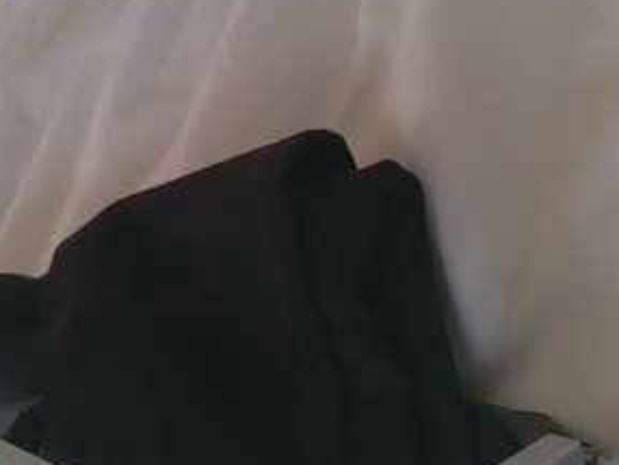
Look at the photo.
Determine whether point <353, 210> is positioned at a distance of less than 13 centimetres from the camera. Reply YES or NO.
NO
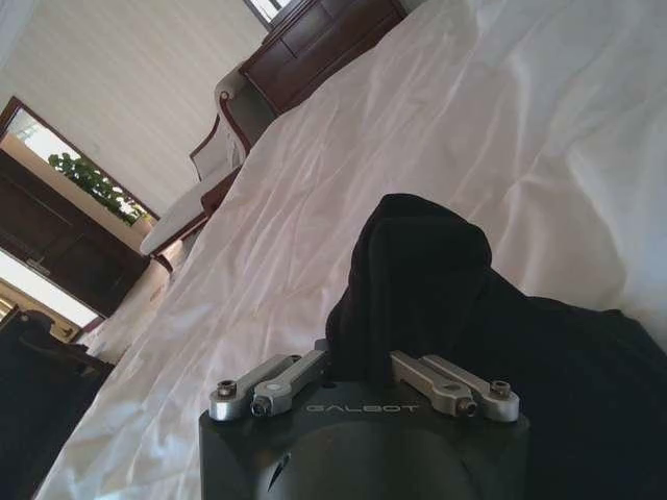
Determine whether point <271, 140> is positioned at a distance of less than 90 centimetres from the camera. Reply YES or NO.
NO
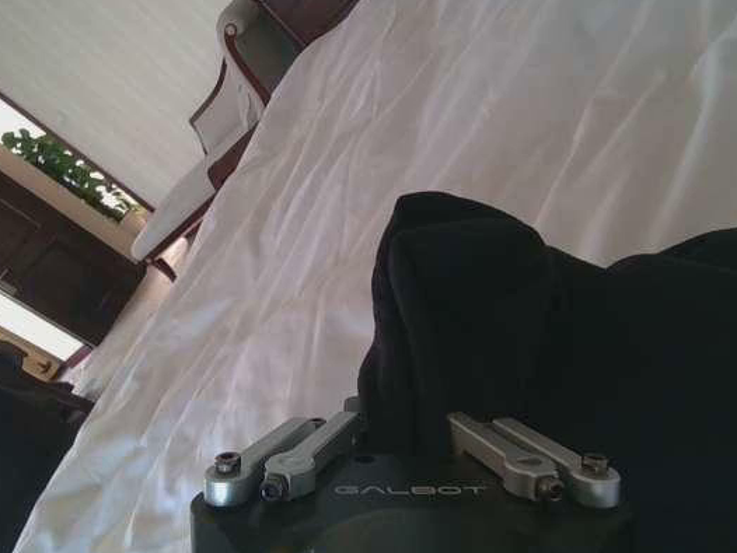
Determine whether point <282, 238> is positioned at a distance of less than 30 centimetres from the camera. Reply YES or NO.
NO
